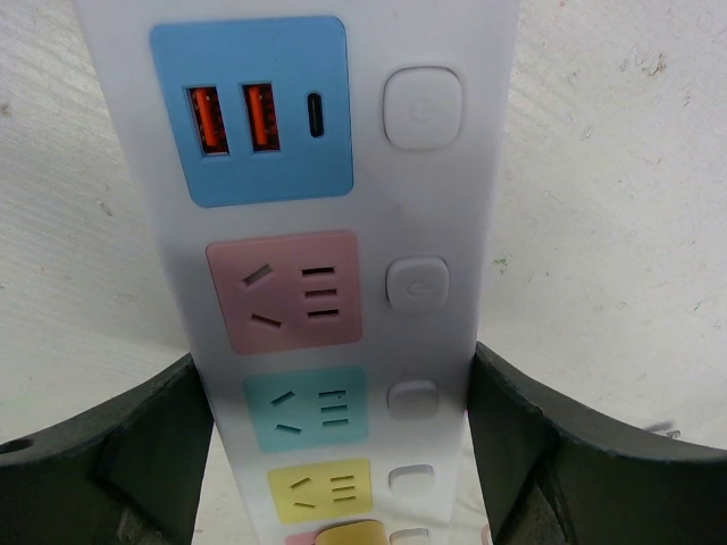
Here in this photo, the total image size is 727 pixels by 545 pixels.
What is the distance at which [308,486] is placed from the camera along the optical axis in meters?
0.148

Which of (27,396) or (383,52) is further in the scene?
(27,396)

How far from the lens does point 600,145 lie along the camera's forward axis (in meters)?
0.126

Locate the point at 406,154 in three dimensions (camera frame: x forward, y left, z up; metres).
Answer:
(0.091, -0.007, 0.025)

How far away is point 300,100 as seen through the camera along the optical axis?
83 mm

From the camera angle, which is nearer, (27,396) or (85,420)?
(85,420)

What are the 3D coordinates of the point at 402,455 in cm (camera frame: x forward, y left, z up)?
(14.5, -1.0, -5.9)

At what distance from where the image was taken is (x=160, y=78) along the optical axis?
0.257 ft

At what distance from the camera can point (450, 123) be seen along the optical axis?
0.291 feet

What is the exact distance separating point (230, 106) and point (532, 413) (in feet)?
0.278

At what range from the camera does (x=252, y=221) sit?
95mm

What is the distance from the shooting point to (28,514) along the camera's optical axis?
0.061m

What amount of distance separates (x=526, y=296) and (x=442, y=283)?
0.058 m

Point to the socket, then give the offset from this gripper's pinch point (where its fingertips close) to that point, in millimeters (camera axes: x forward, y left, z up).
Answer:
(454, 193), offset (-51, -27, 43)

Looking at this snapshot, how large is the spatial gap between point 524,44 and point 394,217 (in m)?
0.057

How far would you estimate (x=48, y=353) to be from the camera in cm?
14.3

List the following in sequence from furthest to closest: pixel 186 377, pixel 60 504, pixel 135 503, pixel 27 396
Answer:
pixel 27 396 → pixel 186 377 → pixel 135 503 → pixel 60 504

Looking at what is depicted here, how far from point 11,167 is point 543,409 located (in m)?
0.139
